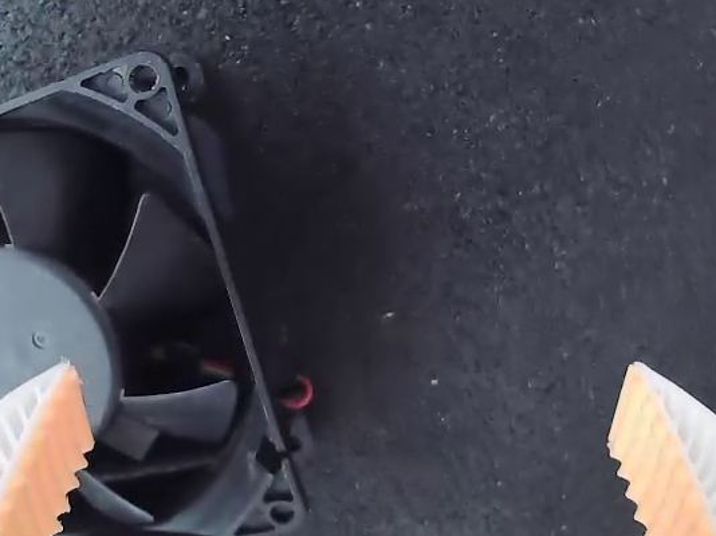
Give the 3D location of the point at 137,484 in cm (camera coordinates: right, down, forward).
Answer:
(-4.6, 4.5, 14.2)

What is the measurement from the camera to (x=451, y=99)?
0.481ft

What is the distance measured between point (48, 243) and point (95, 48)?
45mm

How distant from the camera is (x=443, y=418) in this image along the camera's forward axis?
0.546 ft

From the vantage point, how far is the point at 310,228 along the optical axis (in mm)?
153

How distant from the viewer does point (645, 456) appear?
11.2 centimetres

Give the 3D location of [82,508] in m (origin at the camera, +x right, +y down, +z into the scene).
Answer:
(-0.059, 0.052, 0.142)

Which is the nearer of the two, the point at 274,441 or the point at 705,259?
the point at 274,441

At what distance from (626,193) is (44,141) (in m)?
0.120

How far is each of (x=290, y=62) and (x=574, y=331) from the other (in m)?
0.086

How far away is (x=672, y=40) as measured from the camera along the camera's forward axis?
5.65 inches

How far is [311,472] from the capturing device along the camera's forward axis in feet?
0.556

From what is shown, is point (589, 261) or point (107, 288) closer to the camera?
point (107, 288)

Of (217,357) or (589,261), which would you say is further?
(589,261)

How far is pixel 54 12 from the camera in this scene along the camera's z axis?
0.453 feet

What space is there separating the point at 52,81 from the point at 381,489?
121 millimetres

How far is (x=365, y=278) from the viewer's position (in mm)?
157
